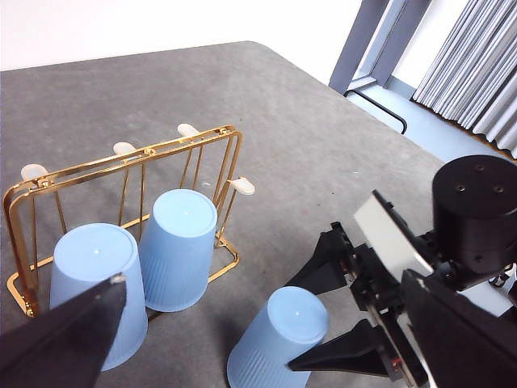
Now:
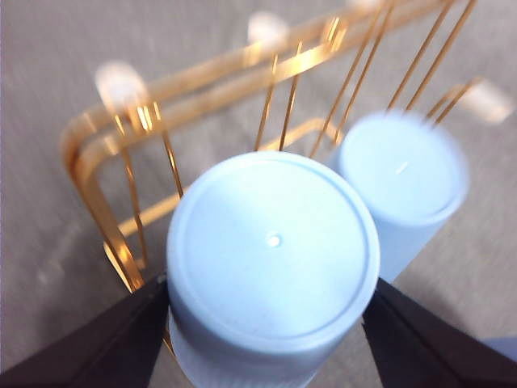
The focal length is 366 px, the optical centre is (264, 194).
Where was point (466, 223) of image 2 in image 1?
[276, 265]
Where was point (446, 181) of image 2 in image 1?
[208, 218]
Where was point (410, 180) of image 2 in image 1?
[189, 217]
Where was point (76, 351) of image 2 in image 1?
on the gripper
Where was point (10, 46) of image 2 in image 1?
out of view
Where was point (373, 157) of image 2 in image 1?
[171, 206]
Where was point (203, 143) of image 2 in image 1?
[91, 214]
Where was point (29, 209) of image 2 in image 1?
out of view
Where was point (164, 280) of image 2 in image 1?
on the gripper
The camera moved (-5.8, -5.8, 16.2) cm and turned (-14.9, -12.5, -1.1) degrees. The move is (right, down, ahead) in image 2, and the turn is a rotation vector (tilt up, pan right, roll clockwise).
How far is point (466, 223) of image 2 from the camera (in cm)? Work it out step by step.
Match in image 1: (276, 265)
Lens distortion: small
With the camera's turn undone = (276, 265) rotated by (14.9, 12.5, 1.1) degrees = (357, 170)
Shift in x = 357 - 466 = -109 px
Pixels from centre = 357 - 264 = 93 px
Depth = (focal length * move right - pixels from centre * move ahead) / shift = (366 * (-5.8) - 93 * 16.2) / (-109) = (-2122.8 - 1506.6) / (-109) = -3629.4 / (-109) = 33.3 cm
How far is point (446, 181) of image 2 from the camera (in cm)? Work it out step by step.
Match in image 1: (208, 218)
Lens distortion: small
With the camera's turn undone = (208, 218) rotated by (14.9, 12.5, 1.1) degrees = (289, 121)
Shift in x = 289 - 446 = -157 px
Pixels from centre = 289 - 264 = 25 px
Depth = (focal length * move right - pixels from centre * move ahead) / shift = (366 * (-5.8) - 25 * 16.2) / (-157) = (-2122.8 - 405) / (-157) = -2527.8 / (-157) = 16.1 cm
